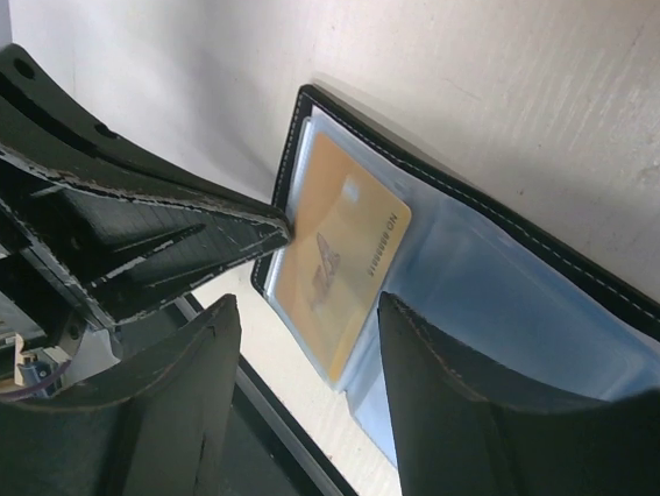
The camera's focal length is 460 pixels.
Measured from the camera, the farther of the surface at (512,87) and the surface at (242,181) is the surface at (242,181).
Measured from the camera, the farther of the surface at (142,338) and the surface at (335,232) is the surface at (142,338).
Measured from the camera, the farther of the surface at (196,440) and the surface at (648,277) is the surface at (648,277).
